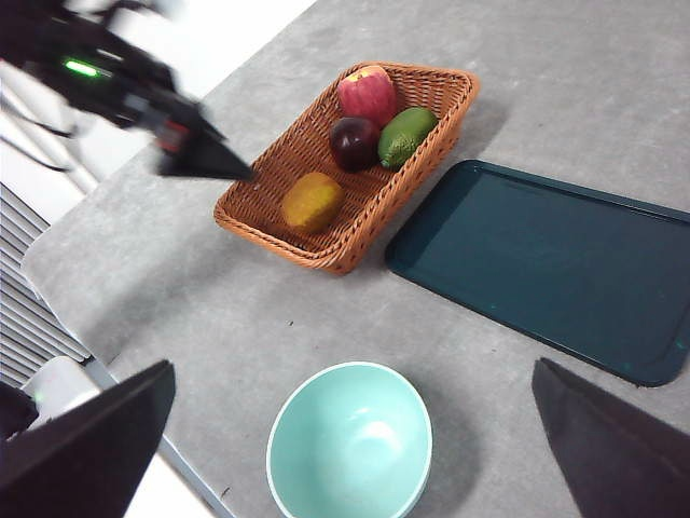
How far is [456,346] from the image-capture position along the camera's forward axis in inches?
16.30

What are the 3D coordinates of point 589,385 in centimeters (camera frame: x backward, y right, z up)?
(-10.4, 5.0, -2.7)

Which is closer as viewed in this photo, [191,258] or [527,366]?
[527,366]

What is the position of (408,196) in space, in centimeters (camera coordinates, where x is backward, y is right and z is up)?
(-52.9, 5.9, 6.6)

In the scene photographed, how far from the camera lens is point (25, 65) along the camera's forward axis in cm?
35.6

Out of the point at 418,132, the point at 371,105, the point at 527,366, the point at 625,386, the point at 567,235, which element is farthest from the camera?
the point at 371,105

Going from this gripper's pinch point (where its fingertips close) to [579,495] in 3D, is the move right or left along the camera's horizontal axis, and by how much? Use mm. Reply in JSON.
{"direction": "right", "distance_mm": 47}

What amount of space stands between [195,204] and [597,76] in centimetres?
52.2

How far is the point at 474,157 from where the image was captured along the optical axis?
21.36 inches

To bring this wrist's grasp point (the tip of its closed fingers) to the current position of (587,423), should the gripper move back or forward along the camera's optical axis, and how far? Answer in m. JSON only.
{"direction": "back", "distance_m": 0.026}

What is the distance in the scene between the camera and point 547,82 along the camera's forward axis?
0.58m

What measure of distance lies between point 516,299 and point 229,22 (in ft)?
4.17

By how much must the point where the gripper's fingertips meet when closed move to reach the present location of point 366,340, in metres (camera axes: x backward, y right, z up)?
(-0.324, 0.010, -0.047)

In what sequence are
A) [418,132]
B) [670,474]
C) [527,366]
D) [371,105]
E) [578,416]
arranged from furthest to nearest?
1. [371,105]
2. [418,132]
3. [527,366]
4. [578,416]
5. [670,474]

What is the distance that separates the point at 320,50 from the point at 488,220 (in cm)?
49.4

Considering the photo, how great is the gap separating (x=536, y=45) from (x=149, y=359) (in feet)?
1.97

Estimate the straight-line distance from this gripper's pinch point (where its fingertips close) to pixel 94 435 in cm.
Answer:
5.9

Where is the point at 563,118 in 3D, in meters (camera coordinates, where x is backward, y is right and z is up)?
(-0.536, 0.230, 0.153)

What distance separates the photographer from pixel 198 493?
414 mm

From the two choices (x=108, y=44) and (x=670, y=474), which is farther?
(x=108, y=44)

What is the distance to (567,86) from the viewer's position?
0.56m

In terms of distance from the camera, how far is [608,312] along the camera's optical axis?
1.262 ft

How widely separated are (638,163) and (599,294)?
6.14 inches

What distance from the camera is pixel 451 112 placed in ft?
1.66

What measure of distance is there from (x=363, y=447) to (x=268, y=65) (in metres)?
0.68

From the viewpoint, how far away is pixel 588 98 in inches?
21.31

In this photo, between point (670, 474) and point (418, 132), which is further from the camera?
point (418, 132)
